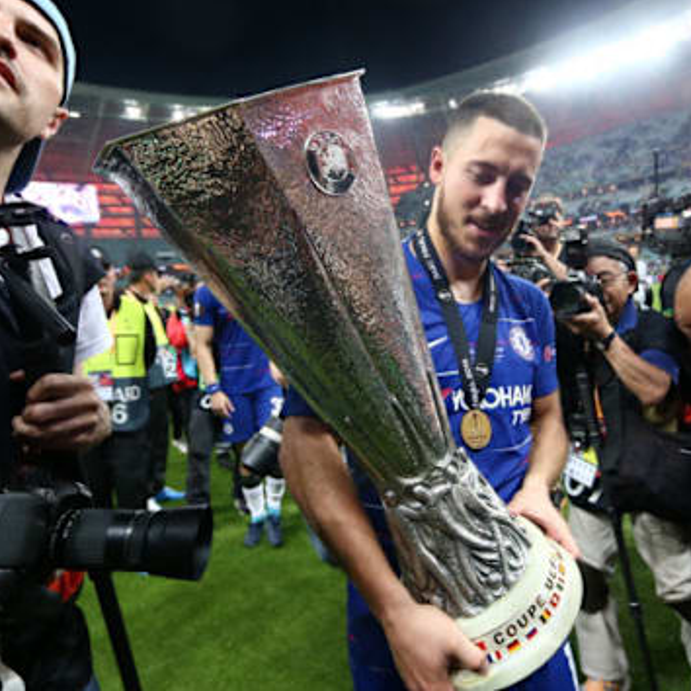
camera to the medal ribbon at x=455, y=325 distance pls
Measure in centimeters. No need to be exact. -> 101 cm.
